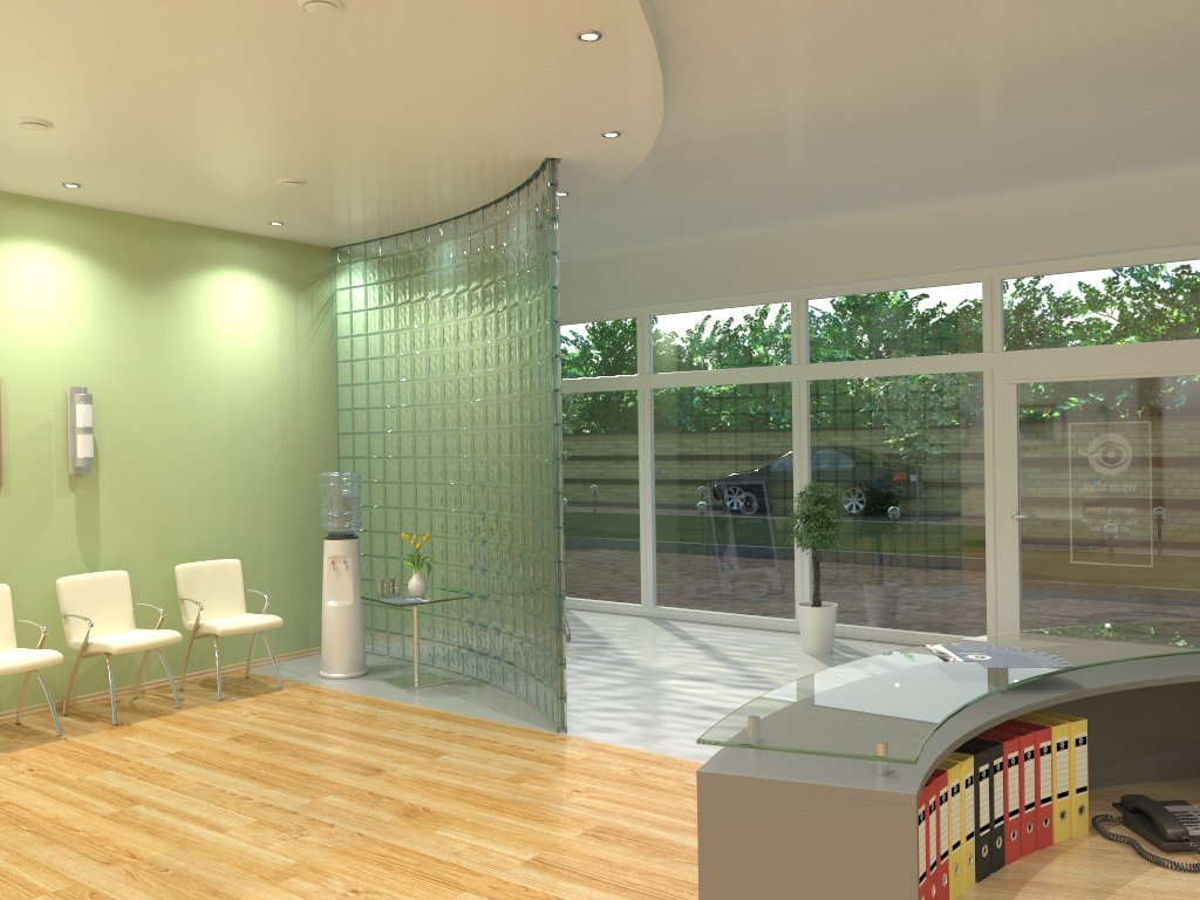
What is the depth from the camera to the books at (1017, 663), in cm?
258.6
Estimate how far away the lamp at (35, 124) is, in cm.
524.7
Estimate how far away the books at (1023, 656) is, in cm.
262.1
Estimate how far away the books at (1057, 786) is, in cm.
261.6
